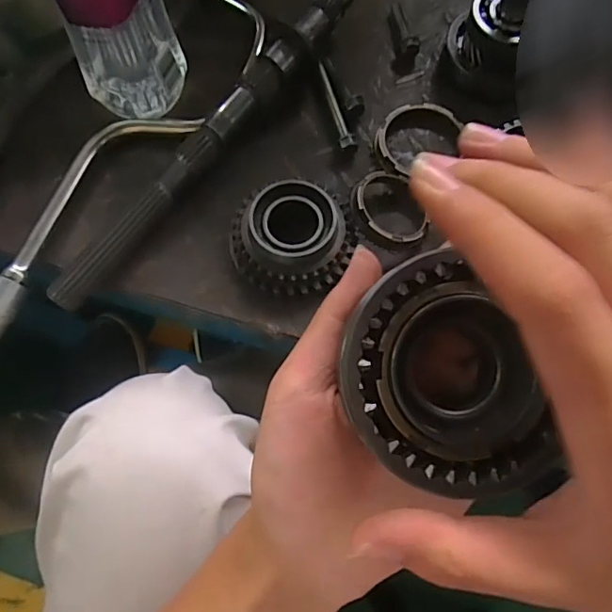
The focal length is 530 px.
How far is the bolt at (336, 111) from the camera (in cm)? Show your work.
Edge pixels: (320, 60), (350, 150)
Actual size ~ 6.5 cm
Size in pixels = sqrt((350 - 320)**2 + (150 - 60)**2) = 95 px
Distance from the camera = focal length * actual size / size in pixels = 530 * 6.5 / 95 = 36.3 cm
